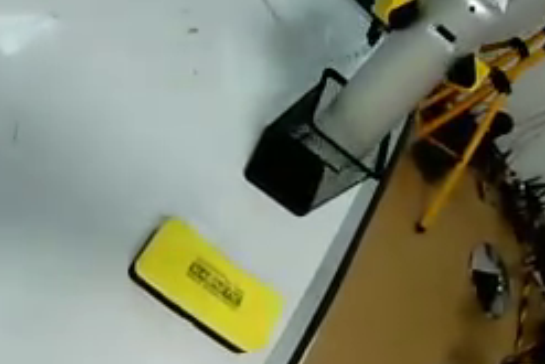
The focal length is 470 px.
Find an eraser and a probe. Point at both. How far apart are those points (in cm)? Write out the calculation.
Eraser: at (206, 283), depth ≈ 32.3 cm
Probe: at (409, 67), depth ≈ 29.2 cm
Difference in the image plane ≈ 20.2 cm
Depth difference = 32.3 − 29.2 = 3.1 cm
Total distance = √(difference in the image plane² + depth difference²) = √(20.2² + 3.1²) = 20.4 cm
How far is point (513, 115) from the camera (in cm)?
235.7
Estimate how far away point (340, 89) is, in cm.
35.1
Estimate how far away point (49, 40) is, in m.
0.362
